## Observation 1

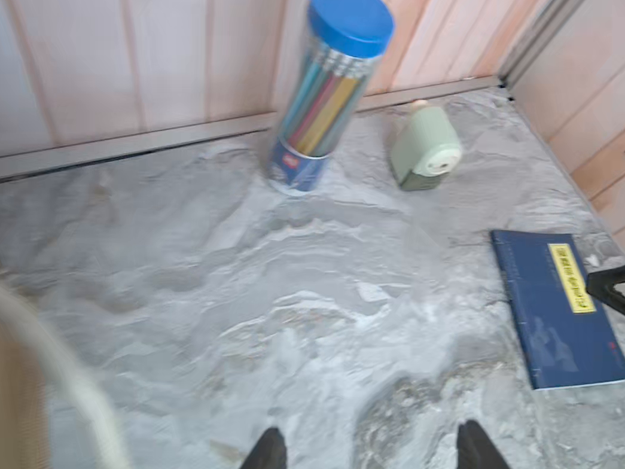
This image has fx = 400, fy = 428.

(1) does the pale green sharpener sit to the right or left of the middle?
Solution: right
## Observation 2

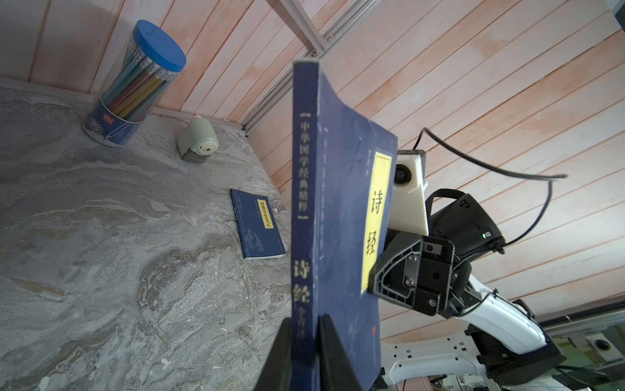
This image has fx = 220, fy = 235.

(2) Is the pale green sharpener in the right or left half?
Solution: left
